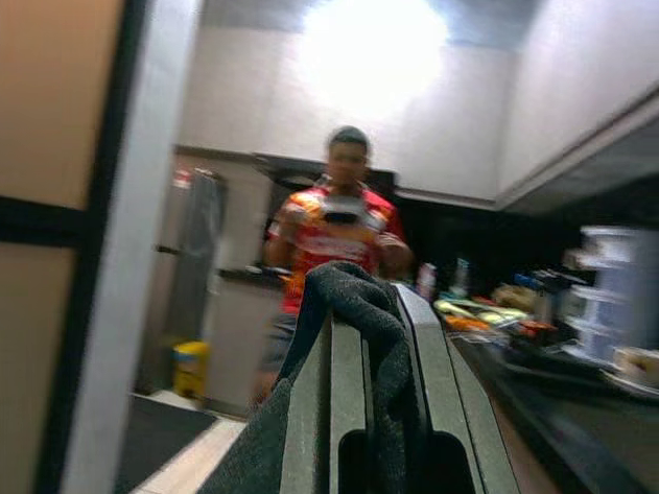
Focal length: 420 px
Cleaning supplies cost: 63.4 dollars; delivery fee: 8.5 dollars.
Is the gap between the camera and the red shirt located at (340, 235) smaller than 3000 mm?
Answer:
Yep
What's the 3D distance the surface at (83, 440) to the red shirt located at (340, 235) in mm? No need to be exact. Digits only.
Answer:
912
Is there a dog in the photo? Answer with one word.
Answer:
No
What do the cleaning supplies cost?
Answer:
The cleaning supplies cost 63.4 dollars.
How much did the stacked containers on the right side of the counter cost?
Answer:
The photo doesn't show what the stacked containers cost, so I can't tell.
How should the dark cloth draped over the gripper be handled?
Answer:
Pinch the cloth firmly and lift it slowly so that it doesn't slip or snag on anything nearby.
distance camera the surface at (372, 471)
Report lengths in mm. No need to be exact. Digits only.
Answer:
67
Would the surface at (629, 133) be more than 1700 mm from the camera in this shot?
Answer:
Nope
